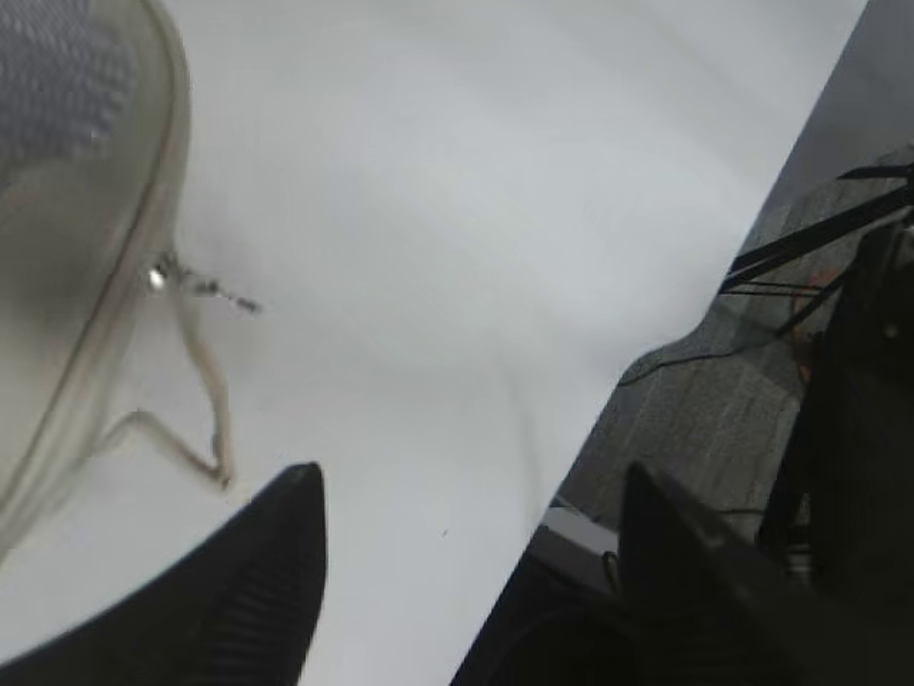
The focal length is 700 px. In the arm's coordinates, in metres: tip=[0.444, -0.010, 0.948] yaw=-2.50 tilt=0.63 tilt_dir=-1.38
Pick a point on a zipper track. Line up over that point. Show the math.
Zipper track: pixel (126, 277)
Where the gripper would land: (331, 482)
Error right in the image ≈ -0.064 m
Error up in the image ≈ 0.049 m
Image right, in the arm's axes = (cos(yaw), sin(yaw)) = (cos(-2.50), sin(-2.50)) = (-0.801, -0.598)
Image up, in the arm's axes = (-sin(yaw), cos(yaw)) = (0.598, -0.801)
Move = error right × image right + error up × image up = -0.064 × (-0.801, -0.598) + 0.049 × (0.598, -0.801) = (0.081, -0.001) m
Goal = tip + move = (0.444, -0.010) + (0.081, -0.001) = (0.525, -0.011) m
Distance to move = √(0.081² + (-0.001)²) = 0.081 m
Lined up to begin with (within 0.02 m)? 0.081 ≥ 0.02, so no
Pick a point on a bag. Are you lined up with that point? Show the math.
Bag: pixel (57, 245)
Where the gripper would land: (331, 482)
Error right in the image ≈ -0.077 m
Error up in the image ≈ 0.055 m
Image right, in the arm's axes = (cos(yaw), sin(yaw)) = (cos(-2.50), sin(-2.50)) = (-0.801, -0.598)
Image up, in the arm's axes = (-sin(yaw), cos(yaw)) = (0.598, -0.801)
Move = error right × image right + error up × image up = -0.077 × (-0.801, -0.598) + 0.055 × (0.598, -0.801) = (0.095, 0.002) m
Goal = tip + move = (0.444, -0.010) + (0.095, 0.002) = (0.539, -0.008) m
Distance to move = √(0.095² + 0.002²) = 0.095 m
Lined up (within 0.02 m)? 0.095 ≥ 0.02, so no
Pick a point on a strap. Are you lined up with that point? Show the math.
Strap: pixel (220, 410)
Where the gripper would land: (331, 482)
Error right in the image ≈ -0.046 m
Error up in the image ≈ 0.029 m
Image right, in the arm's axes = (cos(yaw), sin(yaw)) = (cos(-2.50), sin(-2.50)) = (-0.801, -0.598)
Image up, in the arm's axes = (-sin(yaw), cos(yaw)) = (0.598, -0.801)
Move = error right × image right + error up × image up = -0.046 × (-0.801, -0.598) + 0.029 × (0.598, -0.801) = (0.054, 0.004) m
Goal = tip + move = (0.444, -0.010) + (0.054, 0.004) = (0.498, -0.006) m
Distance to move = √(0.054² + 0.004²) = 0.054 m
Lined up (within 0.02 m)? 0.054 ≥ 0.02, so no
